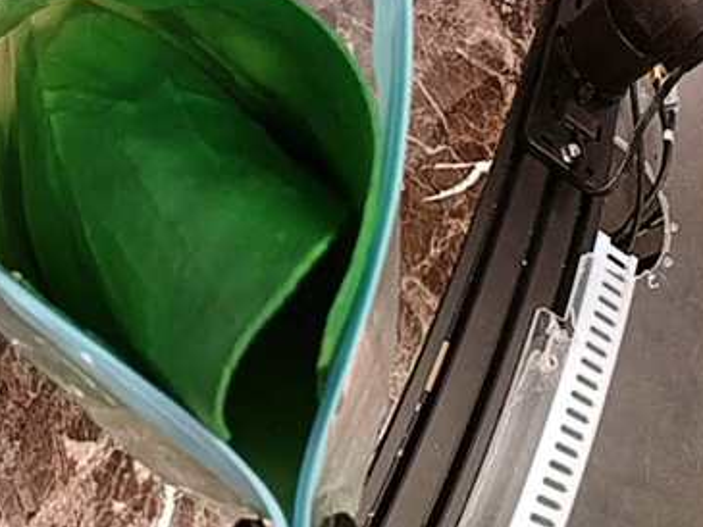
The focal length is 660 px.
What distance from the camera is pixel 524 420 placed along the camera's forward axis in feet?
1.165

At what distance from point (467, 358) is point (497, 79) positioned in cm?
18.8

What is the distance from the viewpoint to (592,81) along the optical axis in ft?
1.386

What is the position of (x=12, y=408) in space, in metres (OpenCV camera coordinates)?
(-0.147, 0.067, 0.259)

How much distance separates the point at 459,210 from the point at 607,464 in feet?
0.590

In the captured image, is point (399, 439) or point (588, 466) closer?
point (399, 439)

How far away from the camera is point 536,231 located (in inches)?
15.77

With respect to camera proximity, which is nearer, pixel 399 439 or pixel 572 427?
pixel 399 439

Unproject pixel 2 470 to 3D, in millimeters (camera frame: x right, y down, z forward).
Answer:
(-148, 94, 251)

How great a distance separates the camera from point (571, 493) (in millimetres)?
355

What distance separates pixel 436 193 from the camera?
374 millimetres

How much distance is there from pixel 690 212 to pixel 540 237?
0.522 feet

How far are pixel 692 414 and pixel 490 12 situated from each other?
1.031ft

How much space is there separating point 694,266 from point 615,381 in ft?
0.420

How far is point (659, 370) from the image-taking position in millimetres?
406

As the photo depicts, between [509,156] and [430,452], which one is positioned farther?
[509,156]

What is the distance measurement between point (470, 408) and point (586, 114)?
21.5cm

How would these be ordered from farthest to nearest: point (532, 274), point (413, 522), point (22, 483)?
point (532, 274) → point (413, 522) → point (22, 483)

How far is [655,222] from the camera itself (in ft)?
1.449

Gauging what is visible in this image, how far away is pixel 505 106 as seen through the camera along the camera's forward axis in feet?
1.365

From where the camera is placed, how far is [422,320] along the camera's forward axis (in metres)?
0.349

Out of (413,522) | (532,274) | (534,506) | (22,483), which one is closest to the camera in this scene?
(22,483)

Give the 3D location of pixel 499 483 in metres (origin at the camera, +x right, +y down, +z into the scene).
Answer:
(0.081, 0.119, 0.339)
